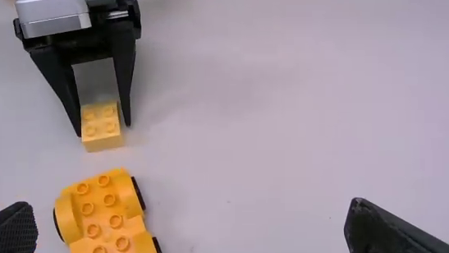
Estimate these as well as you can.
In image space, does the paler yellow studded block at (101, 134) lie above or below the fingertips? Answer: In the picture, the paler yellow studded block at (101, 134) is above the fingertips.
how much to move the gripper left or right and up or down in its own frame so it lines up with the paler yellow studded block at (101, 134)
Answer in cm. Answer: Move the gripper 7.2 cm to the left and 6.8 cm down.
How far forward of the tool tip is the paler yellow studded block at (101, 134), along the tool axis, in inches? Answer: 6.2 in from the fingertips.
